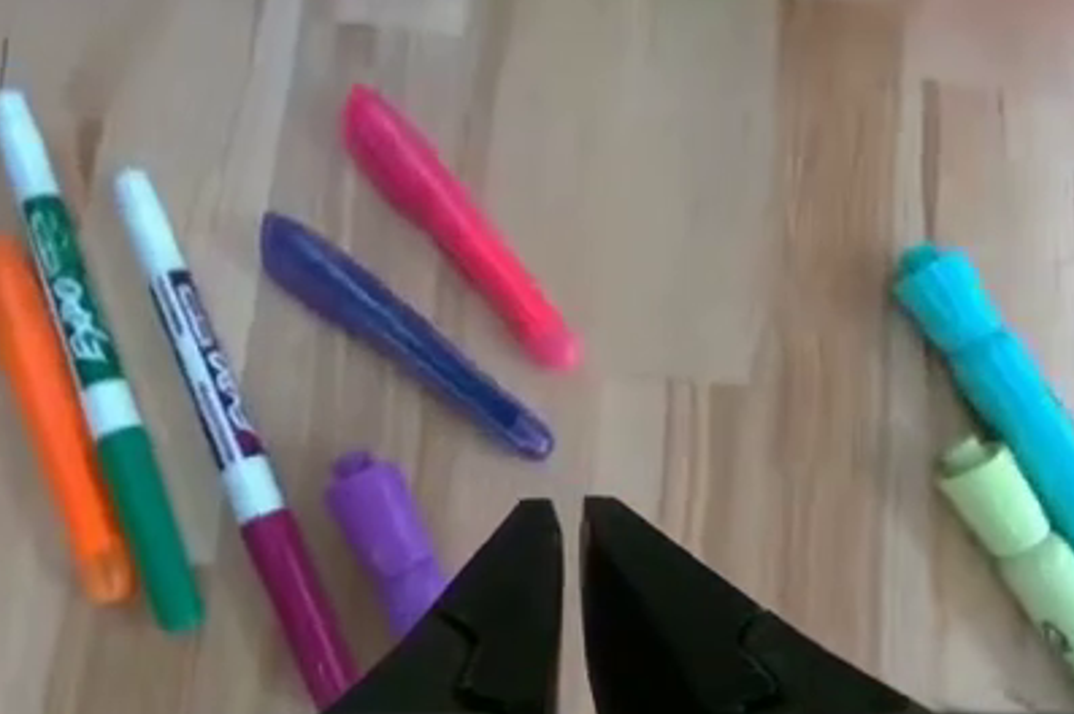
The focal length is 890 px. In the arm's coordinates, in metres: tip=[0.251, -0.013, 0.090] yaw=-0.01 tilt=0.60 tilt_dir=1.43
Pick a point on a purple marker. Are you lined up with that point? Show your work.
Purple marker: pixel (390, 536)
Spot straight below the gripper: (495, 565)
Gap right in the picture ≈ -0.024 m
Gap up in the picture ≈ 0.006 m
Picture right, in the arm's axes = (cos(yaw), sin(yaw)) = (cos(-0.01), sin(-0.01)) = (1.000, -0.010)
Picture up, in the arm's axes = (-sin(yaw), cos(yaw)) = (0.010, 1.000)
Move = gap right × picture right + gap up × picture up = -0.024 × (1.000, -0.010) + 0.006 × (0.010, 1.000) = (-0.024, 0.006) m
Goal = tip + move = (0.251, -0.013) + (-0.024, 0.006) = (0.227, -0.007) m
Distance to move = √((-0.024)² + 0.006²) = 0.025 m
Lined up (within 0.02 m)? 0.025 ≥ 0.02, so no
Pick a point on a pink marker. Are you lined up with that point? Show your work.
Pink marker: pixel (455, 223)
Spot straight below the gripper: (495, 565)
Gap right in the picture ≈ -0.011 m
Gap up in the picture ≈ 0.081 m
Picture right, in the arm's axes = (cos(yaw), sin(yaw)) = (cos(-0.01), sin(-0.01)) = (1.000, -0.010)
Picture up, in the arm's axes = (-sin(yaw), cos(yaw)) = (0.010, 1.000)
Move = gap right × picture right + gap up × picture up = -0.011 × (1.000, -0.010) + 0.081 × (0.010, 1.000) = (-0.010, 0.081) m
Goal = tip + move = (0.251, -0.013) + (-0.010, 0.081) = (0.241, 0.068) m
Distance to move = √((-0.010)² + 0.081²) = 0.082 m
Lined up (within 0.02 m)? 0.082 ≥ 0.02, so no
